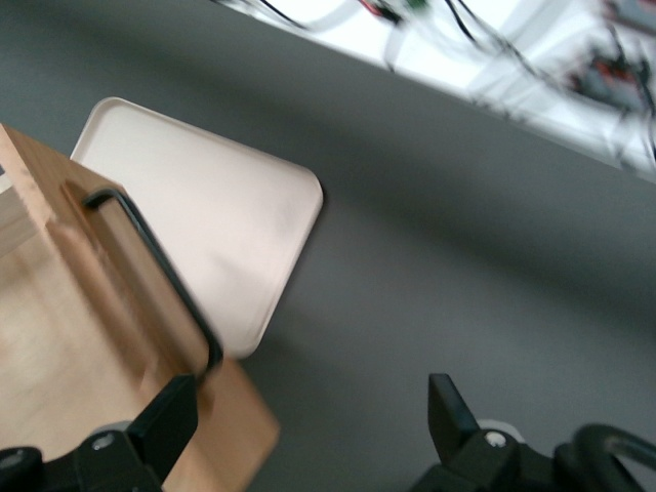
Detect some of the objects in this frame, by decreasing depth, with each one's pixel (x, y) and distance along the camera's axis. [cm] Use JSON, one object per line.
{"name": "beige plastic tray", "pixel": [234, 220], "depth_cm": 55.9}
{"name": "wooden drawer box", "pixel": [77, 289], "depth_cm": 19.0}

